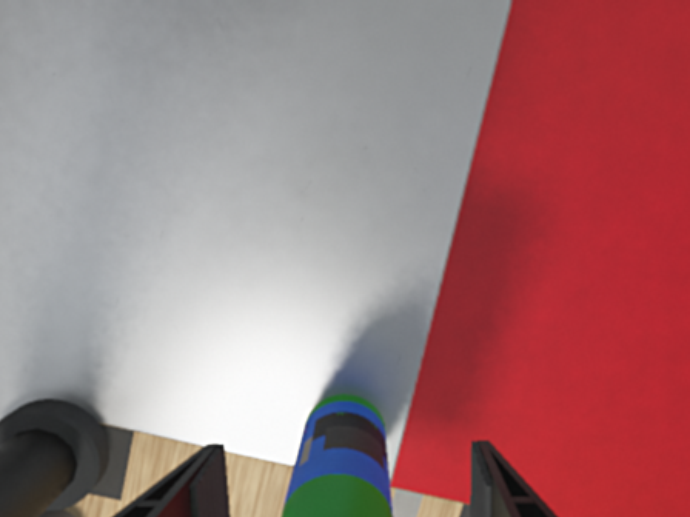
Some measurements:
the bottle L/R of the gripper	left
the point at (94,82) L/R of the gripper	left
the point at (159,88) L/R of the gripper	left
the point at (311,120) L/R of the gripper	left
vertical aim offset for the point at (159,88), gripper frame	up 136 millimetres
distance from camera to the bottle	299 millimetres
